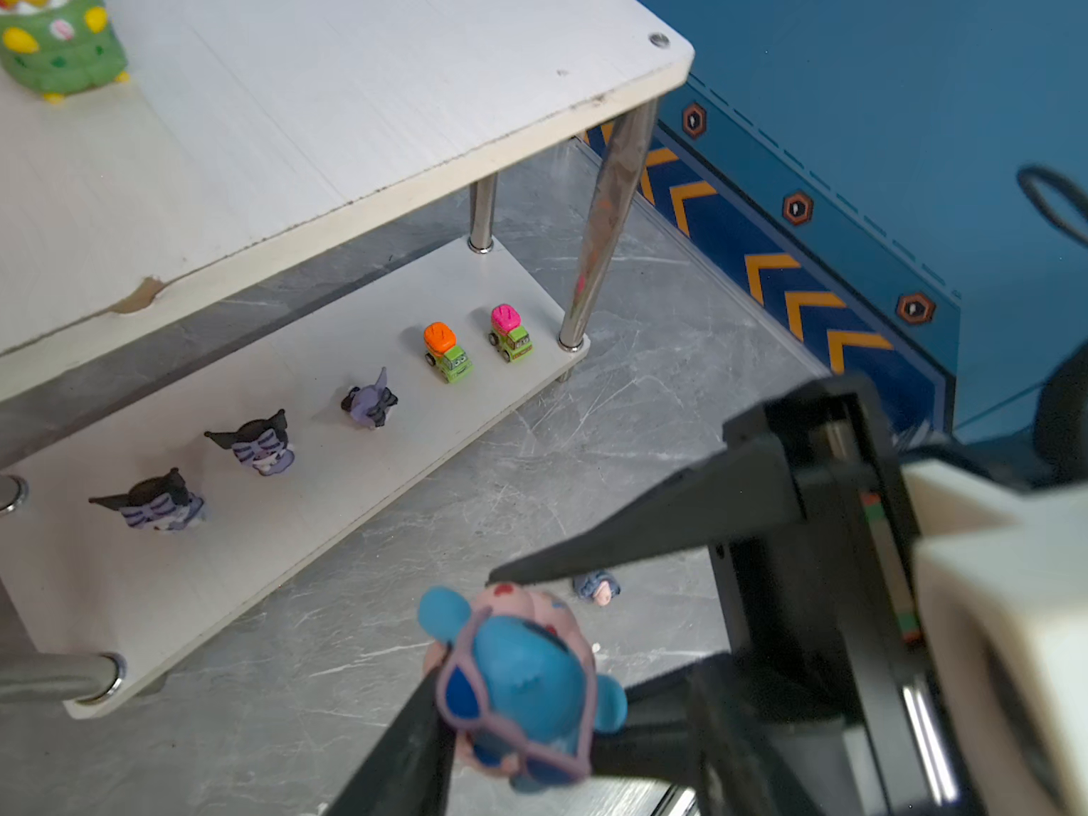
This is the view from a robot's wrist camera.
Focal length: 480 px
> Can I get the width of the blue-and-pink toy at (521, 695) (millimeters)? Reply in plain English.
Side to side, the width of the blue-and-pink toy at (521, 695) is about 32 mm.
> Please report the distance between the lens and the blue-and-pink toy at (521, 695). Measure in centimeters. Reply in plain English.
The blue-and-pink toy at (521, 695) has a depth from the camera of 8.5 cm.
